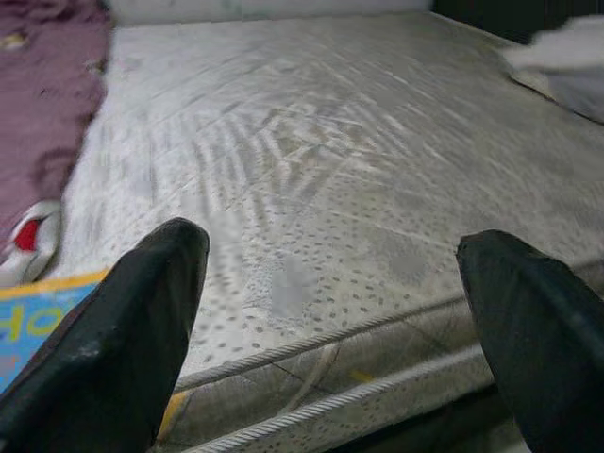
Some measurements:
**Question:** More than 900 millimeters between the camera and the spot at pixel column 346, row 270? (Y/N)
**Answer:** N

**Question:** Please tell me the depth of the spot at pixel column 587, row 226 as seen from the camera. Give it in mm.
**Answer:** 529

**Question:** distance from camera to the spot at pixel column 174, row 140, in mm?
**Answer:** 683

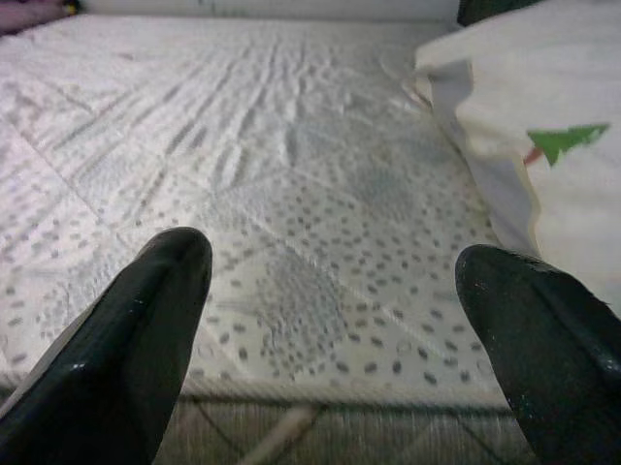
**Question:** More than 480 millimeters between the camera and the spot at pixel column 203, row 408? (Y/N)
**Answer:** N

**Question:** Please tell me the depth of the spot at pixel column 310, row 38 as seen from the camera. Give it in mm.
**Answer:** 1050

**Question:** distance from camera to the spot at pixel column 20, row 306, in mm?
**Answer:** 271

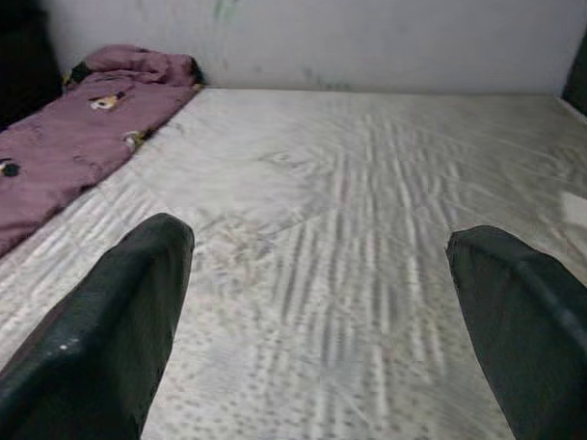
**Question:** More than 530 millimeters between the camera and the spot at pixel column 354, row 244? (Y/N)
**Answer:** Y

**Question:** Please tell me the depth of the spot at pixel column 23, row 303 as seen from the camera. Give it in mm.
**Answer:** 619

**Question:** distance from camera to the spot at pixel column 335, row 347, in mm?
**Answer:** 539

